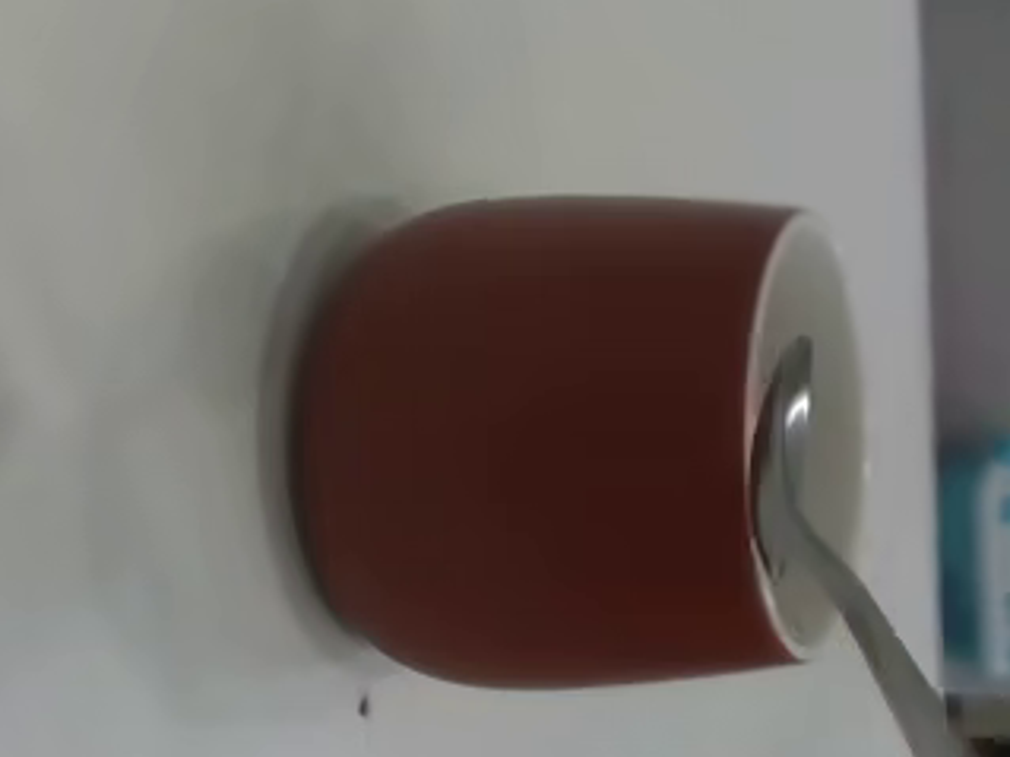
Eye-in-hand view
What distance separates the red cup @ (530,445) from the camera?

About 0.324 m from the camera.

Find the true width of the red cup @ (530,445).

I'd put it at 0.112 m.

